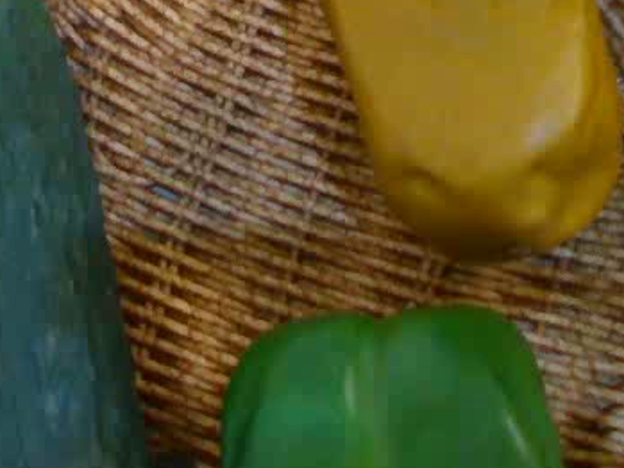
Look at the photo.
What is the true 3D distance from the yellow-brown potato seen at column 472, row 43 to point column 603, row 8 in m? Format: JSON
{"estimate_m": 0.064}
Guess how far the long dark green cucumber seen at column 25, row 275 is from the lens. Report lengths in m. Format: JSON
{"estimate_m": 0.223}
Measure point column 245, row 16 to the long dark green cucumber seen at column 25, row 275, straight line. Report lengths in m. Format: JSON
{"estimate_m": 0.086}
